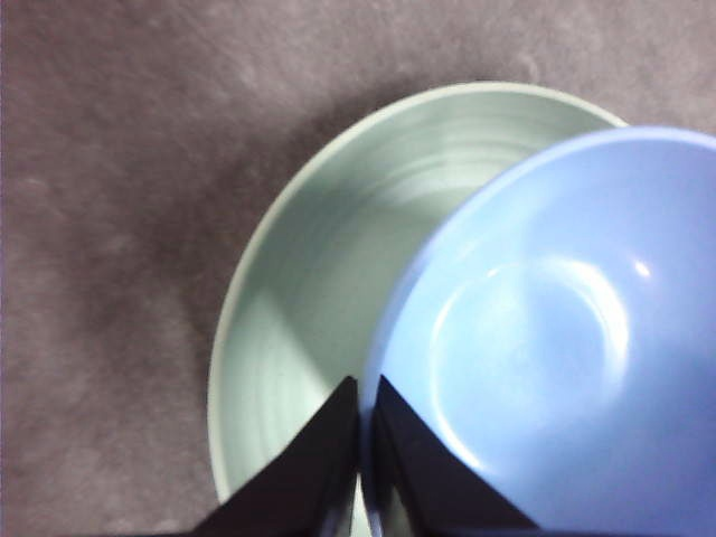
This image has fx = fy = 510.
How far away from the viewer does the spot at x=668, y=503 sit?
I'd estimate 6.1 in.
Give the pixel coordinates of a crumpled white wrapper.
This image doesn't seem to have a crumpled white wrapper in it.
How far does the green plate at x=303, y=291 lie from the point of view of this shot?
Approximately 6.6 in.
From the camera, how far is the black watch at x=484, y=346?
No black watch in view, so I can't say.
